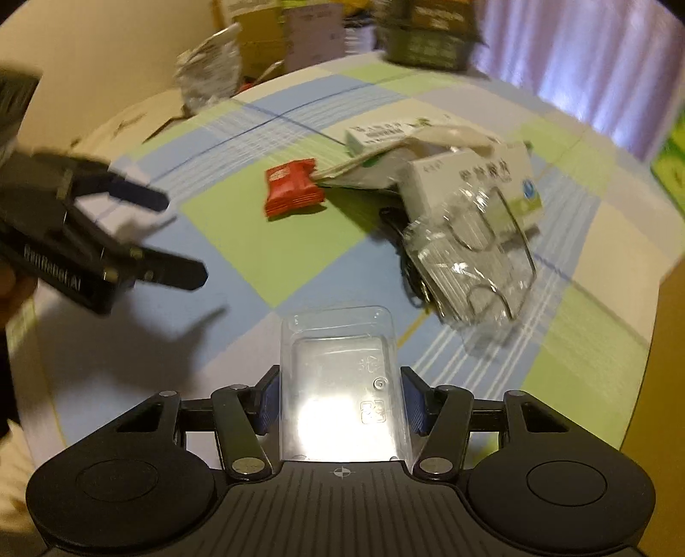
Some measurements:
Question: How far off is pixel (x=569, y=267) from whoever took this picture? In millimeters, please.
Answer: Around 214 mm.

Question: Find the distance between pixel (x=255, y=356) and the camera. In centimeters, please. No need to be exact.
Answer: Roughly 17 cm.

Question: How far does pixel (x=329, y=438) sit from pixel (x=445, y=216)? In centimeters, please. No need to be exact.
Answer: Estimated: 14 cm.

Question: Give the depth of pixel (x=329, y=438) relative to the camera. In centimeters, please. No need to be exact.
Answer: 11 cm or so.

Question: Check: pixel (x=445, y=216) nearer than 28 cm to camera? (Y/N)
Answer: Y

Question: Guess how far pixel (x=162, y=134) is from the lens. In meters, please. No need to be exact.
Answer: 0.34 m, roughly.

